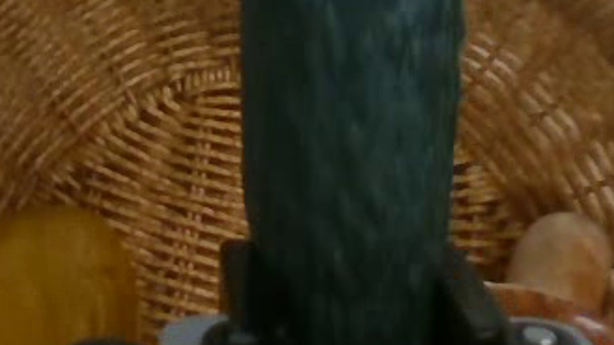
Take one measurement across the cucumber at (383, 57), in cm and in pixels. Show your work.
True size ≈ 2.9 cm
Opposite edges: (244, 61), (462, 56)
Apparent size = √((462 − 244)² + (61 − 56)²) = 218 px
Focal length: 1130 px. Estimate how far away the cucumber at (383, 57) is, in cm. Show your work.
Distance = focal length × true size ÷ apparent size = 1130 × 2.9 ÷ 218 = 15.0 cm
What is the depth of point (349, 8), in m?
0.145
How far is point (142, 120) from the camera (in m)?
0.373
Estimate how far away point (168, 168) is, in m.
0.368
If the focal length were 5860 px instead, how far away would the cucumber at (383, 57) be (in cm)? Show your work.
Distance = focal length × true size ÷ apparent size = 5860 × 2.9 ÷ 218 = 78.0 cm
